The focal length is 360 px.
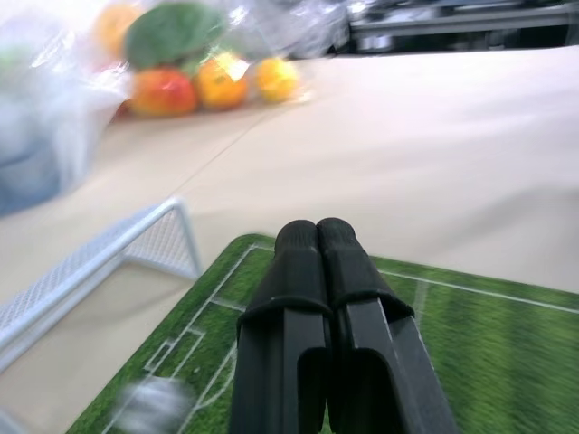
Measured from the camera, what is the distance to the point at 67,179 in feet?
1.08

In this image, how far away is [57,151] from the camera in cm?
31.9

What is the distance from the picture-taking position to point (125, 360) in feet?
0.57

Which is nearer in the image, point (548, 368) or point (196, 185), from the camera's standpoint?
point (548, 368)

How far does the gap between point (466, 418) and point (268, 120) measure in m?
0.40

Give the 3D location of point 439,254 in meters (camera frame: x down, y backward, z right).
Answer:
(0.021, -0.208, 0.087)

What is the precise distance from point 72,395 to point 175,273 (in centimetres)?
8.4

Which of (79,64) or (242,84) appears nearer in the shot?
(79,64)

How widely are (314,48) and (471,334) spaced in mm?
573

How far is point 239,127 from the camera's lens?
0.45 m

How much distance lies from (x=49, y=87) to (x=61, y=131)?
3.7cm

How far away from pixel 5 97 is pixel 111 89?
0.266 ft

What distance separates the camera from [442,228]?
227mm

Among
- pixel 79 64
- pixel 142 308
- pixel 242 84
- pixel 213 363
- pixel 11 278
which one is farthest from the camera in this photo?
pixel 242 84

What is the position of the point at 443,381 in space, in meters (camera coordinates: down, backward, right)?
(0.066, -0.142, 0.062)

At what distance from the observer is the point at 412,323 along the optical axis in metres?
0.07

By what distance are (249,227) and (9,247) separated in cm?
20.2

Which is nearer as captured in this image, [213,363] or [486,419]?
[486,419]

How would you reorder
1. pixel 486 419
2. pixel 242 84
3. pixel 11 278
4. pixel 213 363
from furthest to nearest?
pixel 242 84 > pixel 11 278 > pixel 213 363 > pixel 486 419

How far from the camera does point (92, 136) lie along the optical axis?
0.33m

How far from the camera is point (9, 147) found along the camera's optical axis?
30.1 cm

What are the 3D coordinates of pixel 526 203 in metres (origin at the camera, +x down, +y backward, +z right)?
(-0.010, -0.238, 0.160)

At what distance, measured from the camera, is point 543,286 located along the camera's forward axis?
0.18 metres
